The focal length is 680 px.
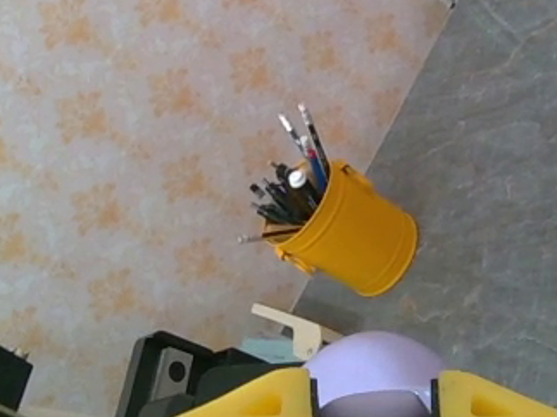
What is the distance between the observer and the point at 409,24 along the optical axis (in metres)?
0.862

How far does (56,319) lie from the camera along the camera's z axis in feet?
2.396

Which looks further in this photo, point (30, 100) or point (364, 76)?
point (364, 76)

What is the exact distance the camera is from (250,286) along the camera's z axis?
81.6 cm

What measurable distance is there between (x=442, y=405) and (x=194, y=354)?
0.486 ft

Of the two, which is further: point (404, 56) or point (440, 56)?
point (404, 56)

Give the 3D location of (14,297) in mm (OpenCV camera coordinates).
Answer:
(-254, 85, 711)

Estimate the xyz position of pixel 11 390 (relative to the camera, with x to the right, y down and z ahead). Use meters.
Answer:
(-0.060, 0.041, 0.169)

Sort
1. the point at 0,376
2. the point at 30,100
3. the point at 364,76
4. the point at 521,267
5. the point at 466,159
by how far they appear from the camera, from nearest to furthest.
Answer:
1. the point at 0,376
2. the point at 521,267
3. the point at 466,159
4. the point at 30,100
5. the point at 364,76

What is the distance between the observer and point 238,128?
78.3cm

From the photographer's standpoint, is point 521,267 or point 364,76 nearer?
point 521,267

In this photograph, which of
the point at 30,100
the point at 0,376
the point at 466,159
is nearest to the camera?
the point at 0,376

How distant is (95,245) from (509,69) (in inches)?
18.20

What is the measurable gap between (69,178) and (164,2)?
207 millimetres

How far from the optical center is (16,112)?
0.684m

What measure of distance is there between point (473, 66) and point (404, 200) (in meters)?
0.168

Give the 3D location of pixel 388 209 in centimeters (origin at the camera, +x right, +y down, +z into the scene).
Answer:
(10.4, 0.1, 63.1)

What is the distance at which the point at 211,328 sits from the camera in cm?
80.2

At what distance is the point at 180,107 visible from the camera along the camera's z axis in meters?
0.751

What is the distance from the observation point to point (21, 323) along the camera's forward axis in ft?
2.354

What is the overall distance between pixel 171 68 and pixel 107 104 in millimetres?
77

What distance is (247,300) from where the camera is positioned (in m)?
0.817

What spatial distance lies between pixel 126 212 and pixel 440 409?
688mm
